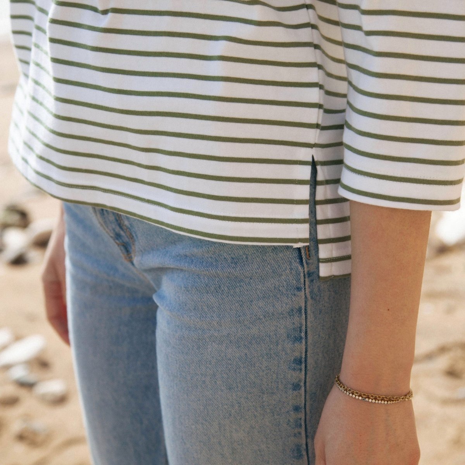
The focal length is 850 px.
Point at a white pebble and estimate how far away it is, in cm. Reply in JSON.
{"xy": [50, 390], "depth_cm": 145.7}
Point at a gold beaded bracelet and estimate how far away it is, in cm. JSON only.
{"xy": [371, 396], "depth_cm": 63.3}
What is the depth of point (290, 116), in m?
0.630
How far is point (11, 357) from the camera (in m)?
1.545
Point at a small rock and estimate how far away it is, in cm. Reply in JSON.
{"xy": [30, 431], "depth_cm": 135.8}
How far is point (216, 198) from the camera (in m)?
0.638
